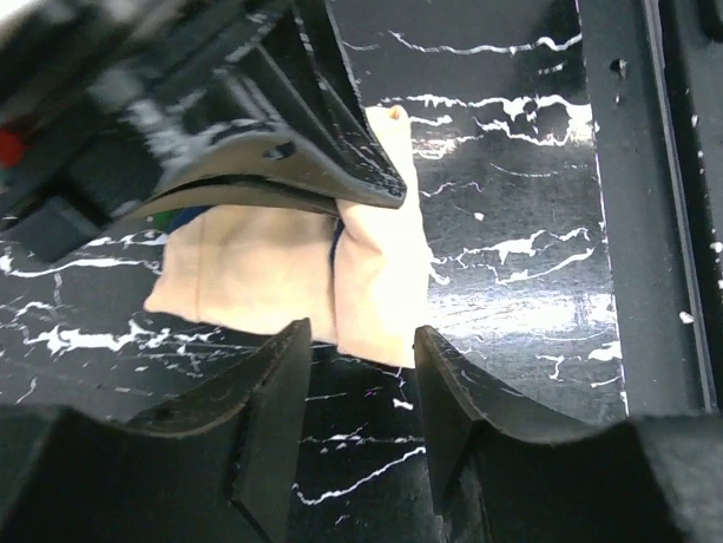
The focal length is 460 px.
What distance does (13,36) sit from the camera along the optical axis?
0.063 m

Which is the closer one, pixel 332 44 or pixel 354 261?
pixel 332 44

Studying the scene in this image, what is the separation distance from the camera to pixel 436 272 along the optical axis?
0.648 ft

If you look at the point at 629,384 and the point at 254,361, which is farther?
the point at 629,384

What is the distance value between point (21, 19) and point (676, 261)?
24.0 centimetres

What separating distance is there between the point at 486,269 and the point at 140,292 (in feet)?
0.501

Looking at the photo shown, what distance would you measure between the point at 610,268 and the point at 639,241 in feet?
0.100

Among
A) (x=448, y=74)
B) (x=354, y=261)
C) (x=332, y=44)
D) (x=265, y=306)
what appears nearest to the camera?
(x=332, y=44)

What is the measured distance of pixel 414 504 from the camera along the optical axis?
182 mm

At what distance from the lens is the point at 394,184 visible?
176mm

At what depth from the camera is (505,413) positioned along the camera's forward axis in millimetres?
79

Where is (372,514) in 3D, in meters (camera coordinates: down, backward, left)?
(0.097, -0.182, -0.004)

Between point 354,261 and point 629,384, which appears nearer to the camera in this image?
point 354,261

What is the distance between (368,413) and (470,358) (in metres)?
0.048

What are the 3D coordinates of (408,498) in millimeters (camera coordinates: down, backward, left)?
(91, -182, -19)

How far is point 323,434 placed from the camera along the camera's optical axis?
189 mm

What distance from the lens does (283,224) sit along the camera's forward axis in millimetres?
196

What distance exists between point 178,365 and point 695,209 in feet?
0.776

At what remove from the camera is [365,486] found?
0.184 meters

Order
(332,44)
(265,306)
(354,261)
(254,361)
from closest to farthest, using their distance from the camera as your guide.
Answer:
(254,361) < (332,44) < (354,261) < (265,306)

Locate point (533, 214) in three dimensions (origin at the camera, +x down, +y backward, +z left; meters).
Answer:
(-0.025, -0.199, -0.075)

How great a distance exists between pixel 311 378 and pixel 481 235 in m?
0.095

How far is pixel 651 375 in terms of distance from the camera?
19.7 centimetres
